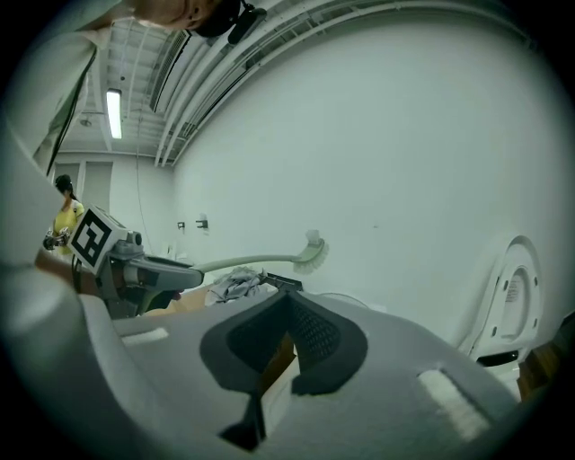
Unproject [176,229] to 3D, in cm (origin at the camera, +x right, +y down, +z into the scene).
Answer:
(-246.0, 8.8, 250.5)

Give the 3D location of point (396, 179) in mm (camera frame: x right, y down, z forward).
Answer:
(455, -195, 465)

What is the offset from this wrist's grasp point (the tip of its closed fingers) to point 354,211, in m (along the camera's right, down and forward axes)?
(0.309, -0.117, 0.475)

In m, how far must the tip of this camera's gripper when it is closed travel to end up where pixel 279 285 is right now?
0.75

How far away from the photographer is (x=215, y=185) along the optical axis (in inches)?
50.36

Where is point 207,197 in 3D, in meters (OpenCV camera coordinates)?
(-0.908, -0.322, 1.396)

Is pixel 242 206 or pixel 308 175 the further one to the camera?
pixel 242 206

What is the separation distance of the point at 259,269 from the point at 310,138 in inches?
36.46

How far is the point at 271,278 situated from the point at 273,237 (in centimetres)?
26.4

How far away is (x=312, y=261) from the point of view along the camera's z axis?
0.969 ft

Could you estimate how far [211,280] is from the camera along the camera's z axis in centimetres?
124.5

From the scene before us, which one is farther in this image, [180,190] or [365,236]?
[180,190]

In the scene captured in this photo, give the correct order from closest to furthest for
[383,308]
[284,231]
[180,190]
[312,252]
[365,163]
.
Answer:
[312,252], [383,308], [365,163], [284,231], [180,190]

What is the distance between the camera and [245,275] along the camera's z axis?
745mm

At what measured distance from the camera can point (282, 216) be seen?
812mm

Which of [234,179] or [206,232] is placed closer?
[234,179]

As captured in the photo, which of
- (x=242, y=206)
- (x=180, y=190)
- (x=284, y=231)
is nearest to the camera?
(x=284, y=231)

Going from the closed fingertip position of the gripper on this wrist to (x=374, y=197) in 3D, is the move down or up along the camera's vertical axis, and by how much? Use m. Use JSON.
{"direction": "up", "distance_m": 0.176}

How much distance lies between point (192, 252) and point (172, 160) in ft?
7.90

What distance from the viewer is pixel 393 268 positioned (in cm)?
49.0

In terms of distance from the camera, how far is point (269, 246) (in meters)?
0.89

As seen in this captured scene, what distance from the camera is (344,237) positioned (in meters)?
0.61

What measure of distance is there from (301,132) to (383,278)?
87.3 centimetres

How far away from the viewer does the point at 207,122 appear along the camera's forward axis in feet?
4.69

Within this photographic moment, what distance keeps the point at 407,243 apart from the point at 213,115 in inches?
88.34

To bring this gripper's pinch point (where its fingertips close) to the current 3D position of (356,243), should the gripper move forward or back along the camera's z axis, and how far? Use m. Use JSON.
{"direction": "forward", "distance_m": 0.478}

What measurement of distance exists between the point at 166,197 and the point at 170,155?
950 millimetres
